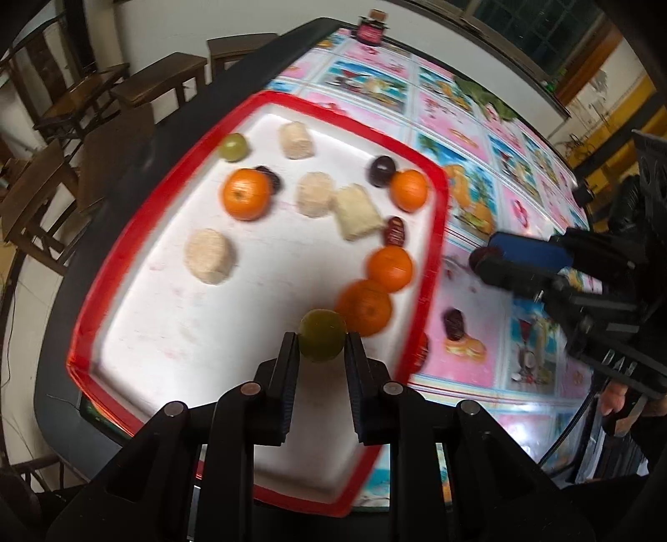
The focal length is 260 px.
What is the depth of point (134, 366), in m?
0.133
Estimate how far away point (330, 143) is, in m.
0.230
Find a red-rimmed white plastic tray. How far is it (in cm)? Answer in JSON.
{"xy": [156, 337], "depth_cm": 14.3}
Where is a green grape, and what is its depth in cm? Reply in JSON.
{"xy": [323, 332], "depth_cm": 11.5}
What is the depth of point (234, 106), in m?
0.228
